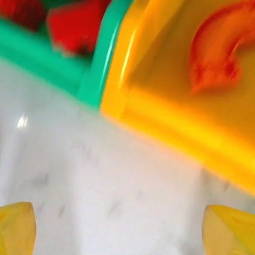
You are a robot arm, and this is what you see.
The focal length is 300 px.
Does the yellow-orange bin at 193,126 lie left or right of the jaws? right
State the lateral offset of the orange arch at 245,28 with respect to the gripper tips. right 3.5 inches
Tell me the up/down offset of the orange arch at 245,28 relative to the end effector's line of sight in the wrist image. up 1.3 inches
